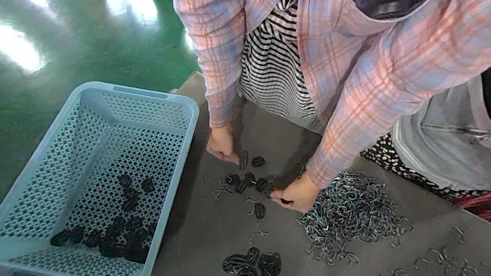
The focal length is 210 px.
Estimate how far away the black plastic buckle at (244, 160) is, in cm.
55.0
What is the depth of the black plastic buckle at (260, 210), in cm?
50.3
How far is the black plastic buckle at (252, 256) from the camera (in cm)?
46.2
